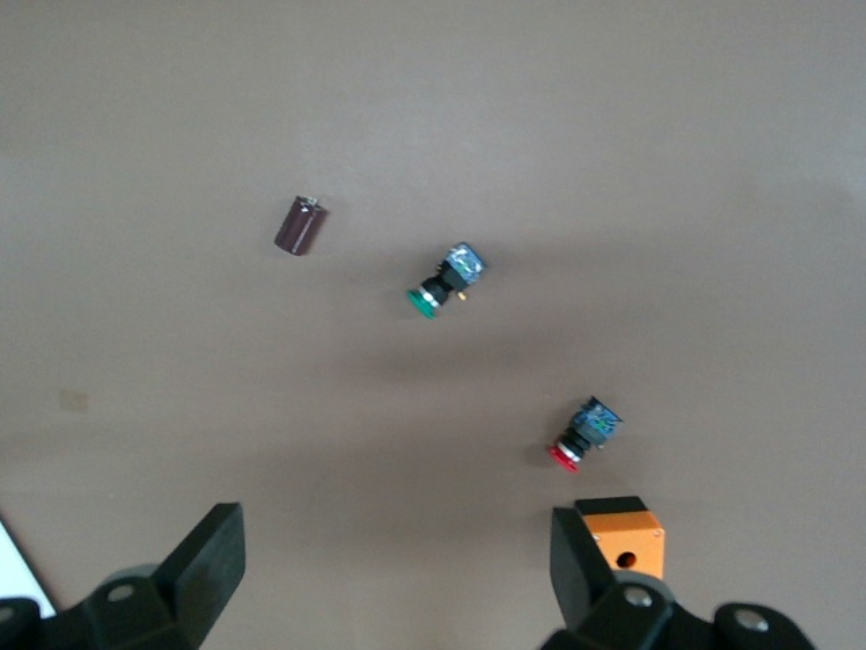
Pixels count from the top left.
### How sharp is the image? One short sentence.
The image is slightly soft, but the objects are still clear.

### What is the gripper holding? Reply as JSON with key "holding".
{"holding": null}

### distance gripper fingertips→the orange box @ 620,534, in inches?
17.7 inches

### how far left or right do the fingers have to go to be in line with the red-capped switch @ 583,435
Use inches.
6.6 inches to the right

### how far left right up down to get on the green-capped switch @ 447,282
Use inches.
1.0 inches to the right and 2.5 inches up

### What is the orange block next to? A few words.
the right gripper finger

